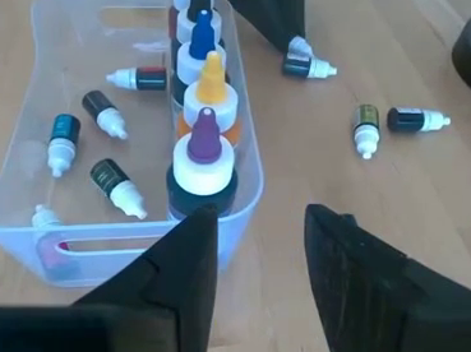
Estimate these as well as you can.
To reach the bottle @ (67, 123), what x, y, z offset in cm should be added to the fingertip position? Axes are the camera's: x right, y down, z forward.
[-12.4, -4.5, 18.6]
